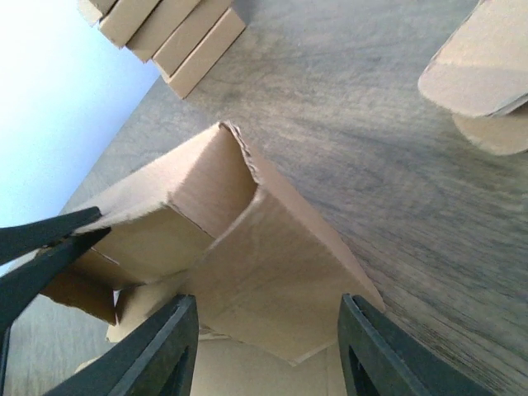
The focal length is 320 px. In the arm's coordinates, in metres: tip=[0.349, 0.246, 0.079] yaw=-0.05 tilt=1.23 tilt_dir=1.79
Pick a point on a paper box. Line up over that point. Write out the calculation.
Paper box: pixel (229, 26)
Spot straight below the gripper: (365, 361)
Offset right in the picture ≈ -0.091 m
Offset up in the picture ≈ 0.419 m
Picture right, in the arm's axes = (cos(yaw), sin(yaw)) = (cos(-0.05), sin(-0.05)) = (0.999, -0.050)
Picture up, in the arm's axes = (-sin(yaw), cos(yaw)) = (0.050, 0.999)
Move = offset right * picture right + offset up * picture up = -0.091 * (0.999, -0.050) + 0.419 * (0.050, 0.999) = (-0.070, 0.423) m
Goal = tip + move = (0.349, 0.246) + (-0.070, 0.423) = (0.279, 0.669) m
Length of the move = sqrt((-0.070)^2 + 0.423^2) = 0.429 m
Already lined up (within 0.02 m)? 0.429 >= 0.02, so no
